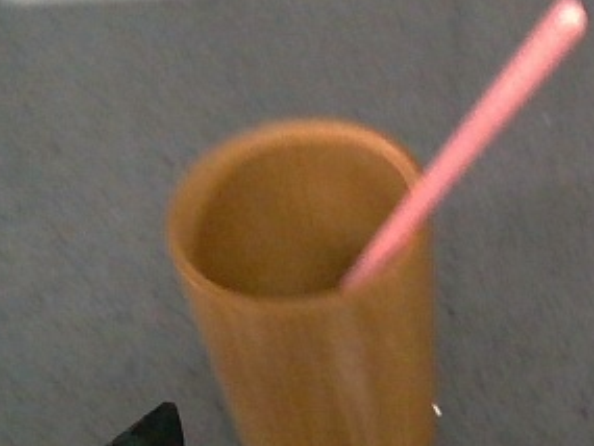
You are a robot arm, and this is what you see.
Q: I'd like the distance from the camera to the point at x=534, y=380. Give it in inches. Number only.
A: 13.7
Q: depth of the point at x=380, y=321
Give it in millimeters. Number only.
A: 241
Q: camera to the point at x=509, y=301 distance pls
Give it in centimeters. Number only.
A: 38.0
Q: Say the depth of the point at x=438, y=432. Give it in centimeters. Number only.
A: 33.7
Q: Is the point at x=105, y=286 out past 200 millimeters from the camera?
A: Yep
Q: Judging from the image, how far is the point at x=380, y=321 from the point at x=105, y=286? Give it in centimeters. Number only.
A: 21.4
